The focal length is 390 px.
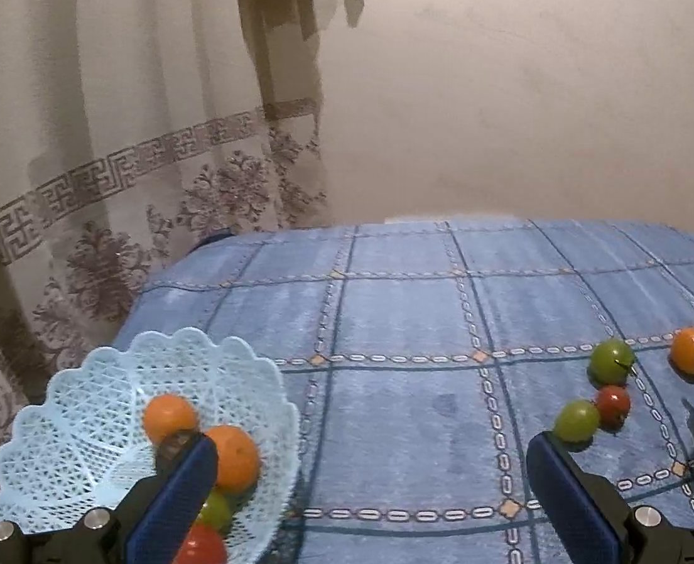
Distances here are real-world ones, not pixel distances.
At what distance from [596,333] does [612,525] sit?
275 millimetres

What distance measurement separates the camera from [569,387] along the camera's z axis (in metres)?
0.24

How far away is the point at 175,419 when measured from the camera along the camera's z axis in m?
0.22

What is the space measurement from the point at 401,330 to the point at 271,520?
7.91 inches

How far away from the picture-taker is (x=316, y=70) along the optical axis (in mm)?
995

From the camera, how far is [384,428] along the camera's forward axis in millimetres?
234

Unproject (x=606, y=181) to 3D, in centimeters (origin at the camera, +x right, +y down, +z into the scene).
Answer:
(79.2, -33.8, 97.8)

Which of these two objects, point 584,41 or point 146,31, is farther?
point 584,41

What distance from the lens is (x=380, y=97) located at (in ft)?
3.31

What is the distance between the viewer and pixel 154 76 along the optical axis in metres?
0.48

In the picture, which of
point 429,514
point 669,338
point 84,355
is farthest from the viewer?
point 84,355

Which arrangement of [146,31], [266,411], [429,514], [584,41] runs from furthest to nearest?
[584,41]
[146,31]
[266,411]
[429,514]

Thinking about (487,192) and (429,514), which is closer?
(429,514)

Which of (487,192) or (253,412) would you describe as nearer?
(253,412)

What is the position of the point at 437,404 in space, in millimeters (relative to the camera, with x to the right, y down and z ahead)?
(61, 82, 247)

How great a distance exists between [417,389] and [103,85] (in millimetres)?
473

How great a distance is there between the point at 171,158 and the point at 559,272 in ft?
1.86

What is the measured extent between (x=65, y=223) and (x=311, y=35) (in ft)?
2.90

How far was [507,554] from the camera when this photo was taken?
14.8 centimetres

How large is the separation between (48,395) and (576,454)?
1.198ft

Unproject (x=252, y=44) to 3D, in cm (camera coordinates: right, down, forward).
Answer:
(-25.1, -62.3, 85.0)

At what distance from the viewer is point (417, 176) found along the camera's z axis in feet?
3.60

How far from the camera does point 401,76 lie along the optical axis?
97.2 cm
